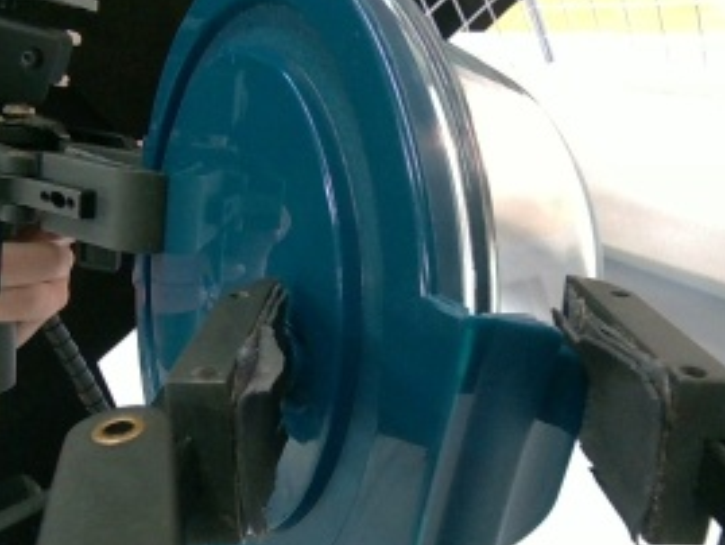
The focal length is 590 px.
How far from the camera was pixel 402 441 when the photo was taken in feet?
0.256

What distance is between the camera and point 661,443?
0.067m

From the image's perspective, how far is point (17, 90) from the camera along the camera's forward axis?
23.4cm

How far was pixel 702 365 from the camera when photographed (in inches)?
2.68

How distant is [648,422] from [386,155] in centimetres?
4.9

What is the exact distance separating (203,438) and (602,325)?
5.7 centimetres

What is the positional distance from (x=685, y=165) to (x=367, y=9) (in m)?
0.298

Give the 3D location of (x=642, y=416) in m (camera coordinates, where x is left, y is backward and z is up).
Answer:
(-0.035, -0.071, -0.018)

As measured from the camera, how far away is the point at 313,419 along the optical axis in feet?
0.325

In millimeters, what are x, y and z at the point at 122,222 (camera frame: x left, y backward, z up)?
(69, -170, 14)

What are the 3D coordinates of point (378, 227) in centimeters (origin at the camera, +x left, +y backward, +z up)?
(-0.2, -8.5, 0.6)

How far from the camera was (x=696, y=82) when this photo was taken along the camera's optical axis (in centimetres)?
36.6

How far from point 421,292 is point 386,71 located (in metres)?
0.032

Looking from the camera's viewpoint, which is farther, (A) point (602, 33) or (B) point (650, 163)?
(A) point (602, 33)

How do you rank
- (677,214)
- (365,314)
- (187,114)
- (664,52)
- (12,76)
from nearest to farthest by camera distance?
(365,314) < (187,114) < (12,76) < (677,214) < (664,52)

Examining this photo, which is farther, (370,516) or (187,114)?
(187,114)

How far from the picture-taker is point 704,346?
267mm

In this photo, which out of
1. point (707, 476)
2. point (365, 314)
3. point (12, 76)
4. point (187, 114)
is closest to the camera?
point (707, 476)

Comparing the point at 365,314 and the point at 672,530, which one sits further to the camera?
the point at 365,314

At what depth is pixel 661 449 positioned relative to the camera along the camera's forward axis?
0.067 meters

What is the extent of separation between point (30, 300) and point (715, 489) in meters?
0.243

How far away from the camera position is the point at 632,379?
7.4 cm

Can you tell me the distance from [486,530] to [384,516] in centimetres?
1.5
